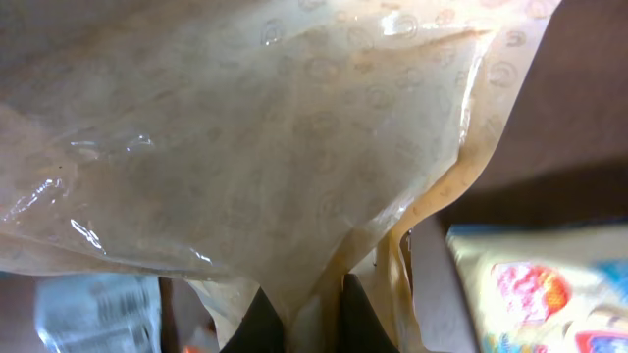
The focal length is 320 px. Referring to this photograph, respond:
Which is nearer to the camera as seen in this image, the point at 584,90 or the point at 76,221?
the point at 584,90

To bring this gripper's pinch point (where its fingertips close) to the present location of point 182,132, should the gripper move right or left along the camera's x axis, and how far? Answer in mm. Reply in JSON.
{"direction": "left", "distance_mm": 88}

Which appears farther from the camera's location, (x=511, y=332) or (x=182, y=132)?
(x=182, y=132)

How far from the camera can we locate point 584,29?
0.663 feet

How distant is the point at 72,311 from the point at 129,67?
0.175 metres

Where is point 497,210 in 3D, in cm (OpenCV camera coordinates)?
(12.4, 2.3, 21.0)

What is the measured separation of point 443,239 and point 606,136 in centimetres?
12.3

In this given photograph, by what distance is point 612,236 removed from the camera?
0.547 feet

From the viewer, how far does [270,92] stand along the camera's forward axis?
0.681 feet

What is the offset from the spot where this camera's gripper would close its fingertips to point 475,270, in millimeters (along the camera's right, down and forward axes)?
(97, 21, 92)

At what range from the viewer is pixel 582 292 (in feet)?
0.539

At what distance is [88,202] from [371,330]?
0.776ft

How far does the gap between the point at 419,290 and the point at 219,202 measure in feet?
0.491

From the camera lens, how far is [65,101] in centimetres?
23.6

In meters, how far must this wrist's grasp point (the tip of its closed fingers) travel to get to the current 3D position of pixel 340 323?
0.030

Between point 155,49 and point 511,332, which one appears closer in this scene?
point 511,332

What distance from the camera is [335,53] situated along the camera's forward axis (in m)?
0.201

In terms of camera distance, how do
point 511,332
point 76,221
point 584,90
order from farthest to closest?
point 76,221 → point 584,90 → point 511,332

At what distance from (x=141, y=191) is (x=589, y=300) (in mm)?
272

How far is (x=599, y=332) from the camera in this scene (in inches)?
6.43

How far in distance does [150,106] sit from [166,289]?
134mm

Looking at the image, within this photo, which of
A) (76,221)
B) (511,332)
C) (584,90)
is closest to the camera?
(511,332)

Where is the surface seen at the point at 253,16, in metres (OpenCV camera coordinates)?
(-0.039, -0.108, 0.215)

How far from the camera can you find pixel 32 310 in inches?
9.49

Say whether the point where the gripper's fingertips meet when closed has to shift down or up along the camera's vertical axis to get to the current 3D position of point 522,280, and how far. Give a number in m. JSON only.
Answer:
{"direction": "down", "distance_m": 0.024}

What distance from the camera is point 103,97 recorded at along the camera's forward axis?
23.3 cm

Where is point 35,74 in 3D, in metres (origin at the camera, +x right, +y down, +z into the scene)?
(-0.208, -0.077, 0.238)
